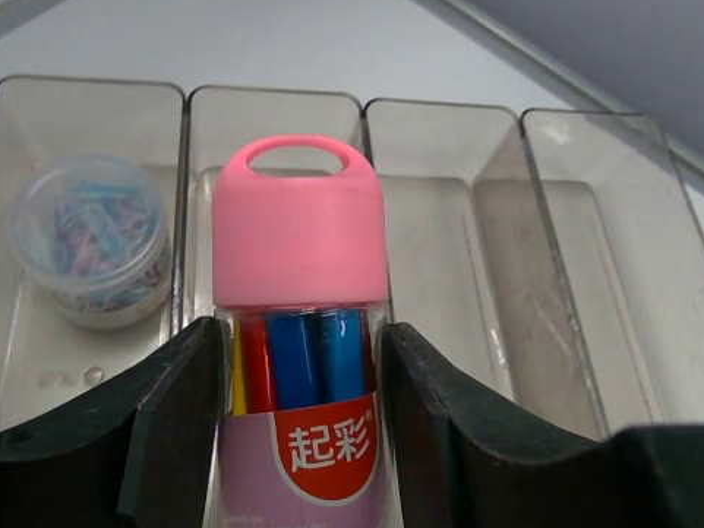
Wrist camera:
(1) Which is at a greater distance from the camera, point 100,224 or point 231,340?
Solution: Farther: point 100,224
(2) Which one is closer to the lens, point 464,199 or point 43,120, in this image?
Solution: The nearer one is point 43,120.
(3) From the camera, how far is point 561,272?
Solution: Close to 9.7 in.
(4) What's the depth to point 81,332?
Solution: The depth is 9.9 in.
